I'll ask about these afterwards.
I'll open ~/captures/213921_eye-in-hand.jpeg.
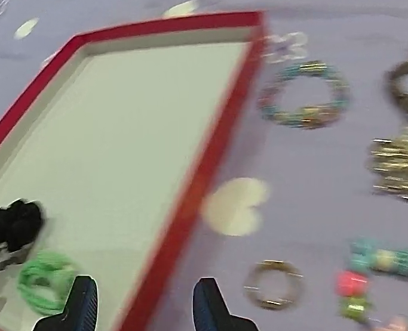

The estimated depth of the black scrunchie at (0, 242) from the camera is 21.2 centimetres.
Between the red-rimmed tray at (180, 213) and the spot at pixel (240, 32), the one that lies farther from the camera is the spot at pixel (240, 32).
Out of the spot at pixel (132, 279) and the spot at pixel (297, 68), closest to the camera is the spot at pixel (132, 279).
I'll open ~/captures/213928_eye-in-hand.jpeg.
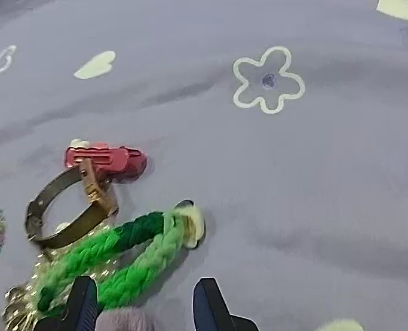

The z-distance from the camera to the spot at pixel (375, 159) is 16.6 centimetres.
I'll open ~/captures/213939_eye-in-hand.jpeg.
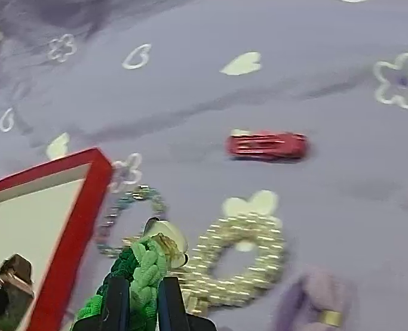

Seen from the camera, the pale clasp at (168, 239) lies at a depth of 14.2 centimetres.
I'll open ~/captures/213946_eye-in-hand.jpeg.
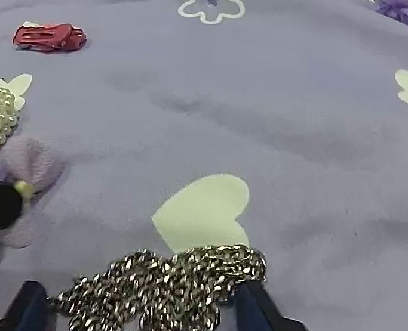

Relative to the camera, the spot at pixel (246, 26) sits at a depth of 21.0 centimetres.
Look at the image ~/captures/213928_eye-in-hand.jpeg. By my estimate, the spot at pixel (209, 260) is 16.4 centimetres from the camera.
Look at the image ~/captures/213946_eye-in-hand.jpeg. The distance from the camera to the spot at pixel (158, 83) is 18.3 centimetres.
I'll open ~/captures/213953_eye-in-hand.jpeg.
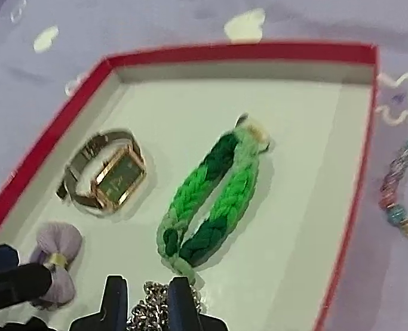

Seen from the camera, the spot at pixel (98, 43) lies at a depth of 33.9 centimetres.
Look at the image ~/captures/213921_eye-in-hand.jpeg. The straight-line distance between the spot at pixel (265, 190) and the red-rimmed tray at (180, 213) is 5.2 centimetres.
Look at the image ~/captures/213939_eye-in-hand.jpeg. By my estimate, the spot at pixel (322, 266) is 18.5 centimetres from the camera.
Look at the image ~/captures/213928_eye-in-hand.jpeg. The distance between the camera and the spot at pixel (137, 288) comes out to 15.3 centimetres.
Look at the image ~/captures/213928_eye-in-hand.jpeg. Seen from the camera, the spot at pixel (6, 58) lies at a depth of 33.8 centimetres.
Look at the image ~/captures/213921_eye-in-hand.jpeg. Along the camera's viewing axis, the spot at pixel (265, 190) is 20.3 centimetres out.
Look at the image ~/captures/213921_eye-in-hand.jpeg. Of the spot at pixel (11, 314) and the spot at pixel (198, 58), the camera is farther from the spot at pixel (198, 58).
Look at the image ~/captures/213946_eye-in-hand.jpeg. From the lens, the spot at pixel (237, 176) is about 14.6 centimetres away.
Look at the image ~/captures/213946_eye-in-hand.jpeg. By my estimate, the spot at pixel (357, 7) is 20.6 centimetres from the camera.
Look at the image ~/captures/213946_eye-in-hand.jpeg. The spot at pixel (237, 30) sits 20.8 centimetres from the camera.
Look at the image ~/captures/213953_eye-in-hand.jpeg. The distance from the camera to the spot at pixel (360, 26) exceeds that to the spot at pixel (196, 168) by 3.2 centimetres.
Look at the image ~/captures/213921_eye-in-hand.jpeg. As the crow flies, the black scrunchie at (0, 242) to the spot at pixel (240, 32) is 25.2 centimetres.
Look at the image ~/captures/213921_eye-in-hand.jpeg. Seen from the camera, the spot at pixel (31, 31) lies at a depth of 45.1 centimetres.
